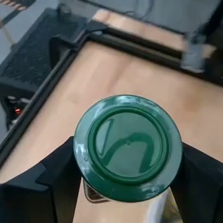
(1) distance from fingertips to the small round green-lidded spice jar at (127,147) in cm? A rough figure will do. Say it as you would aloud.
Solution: three centimetres
